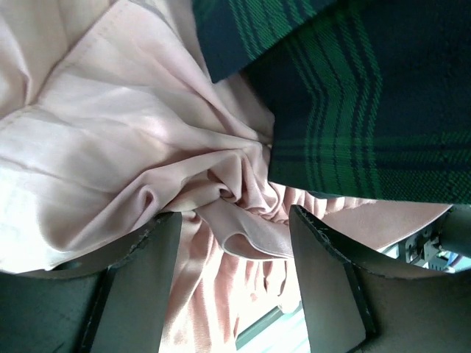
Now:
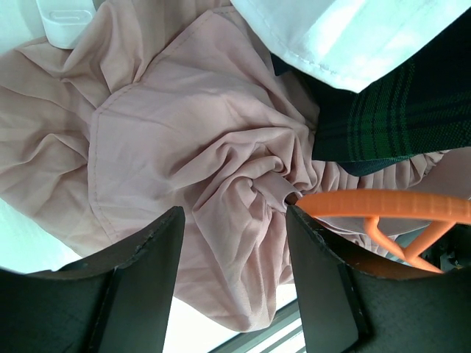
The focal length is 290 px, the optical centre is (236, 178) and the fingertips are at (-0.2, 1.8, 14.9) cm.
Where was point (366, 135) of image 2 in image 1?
[327, 165]
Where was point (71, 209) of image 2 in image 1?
out of view
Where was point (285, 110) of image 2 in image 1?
[230, 126]
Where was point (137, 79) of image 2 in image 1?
[29, 101]
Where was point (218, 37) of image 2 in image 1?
[140, 33]
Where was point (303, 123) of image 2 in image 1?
[254, 139]
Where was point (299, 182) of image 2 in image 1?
[253, 207]
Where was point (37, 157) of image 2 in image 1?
out of view
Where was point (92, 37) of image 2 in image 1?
out of view
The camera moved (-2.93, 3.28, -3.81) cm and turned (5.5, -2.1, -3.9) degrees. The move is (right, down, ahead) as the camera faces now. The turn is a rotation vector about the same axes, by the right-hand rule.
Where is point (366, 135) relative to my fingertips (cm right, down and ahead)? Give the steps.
Match in image 1: (327, 165)
Lens distortion: small
Without the rotation = (327, 165) rotated by (-5.5, 2.1, 3.9) degrees = (339, 200)
Shift in y = 200 - 135 = 65 px
Pixels from centre = 200 - 178 = 22 px
Depth = (focal length * move down - pixels from centre * move ahead) / shift = (290 * 3.28 - 22 * (-3.81)) / 65 = (951.2 - (-83.82)) / 65 = 1035.02 / 65 = 15.9 cm
Right of the camera = (x - centre x) * depth / focal length = (366 - 236) * 15.9 / 290 = 7.1 cm
Down from the camera = (y - centre y) * depth / focal length = (135 - 178) * 15.9 / 290 = -2.4 cm
From the fingertips = (right, down, depth) - fingertips = (7.1, -2.4, 15.9) - (-0.2, 1.8, 14.9) = (7.3, -4.2, 1.0) cm
Between the fingers? no
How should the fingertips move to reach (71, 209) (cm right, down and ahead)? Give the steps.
Match in image 1: out of view, so can't triangulate
Depth ≈ 17.8 cm
Right of the camera ≈ -10.3 cm
Down from the camera ≈ 2.0 cm
From the fingertips = (right, down, depth) - fingertips = (-10.3, 2.0, 17.8) - (-0.2, 1.8, 14.9) = (-10.1, 0.2, 2.9) cm
Between the fingers? no
